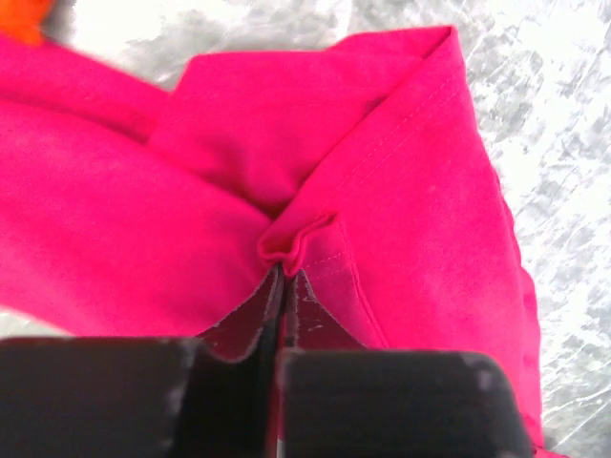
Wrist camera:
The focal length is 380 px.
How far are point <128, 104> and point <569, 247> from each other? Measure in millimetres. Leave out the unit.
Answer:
254
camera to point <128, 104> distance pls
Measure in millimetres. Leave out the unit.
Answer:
127
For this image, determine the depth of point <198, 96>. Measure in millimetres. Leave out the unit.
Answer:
130
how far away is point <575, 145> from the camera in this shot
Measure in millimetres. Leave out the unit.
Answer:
200
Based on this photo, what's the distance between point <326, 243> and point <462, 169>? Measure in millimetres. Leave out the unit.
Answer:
68
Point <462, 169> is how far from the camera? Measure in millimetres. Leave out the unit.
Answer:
163
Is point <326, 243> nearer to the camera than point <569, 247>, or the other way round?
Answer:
point <326, 243>
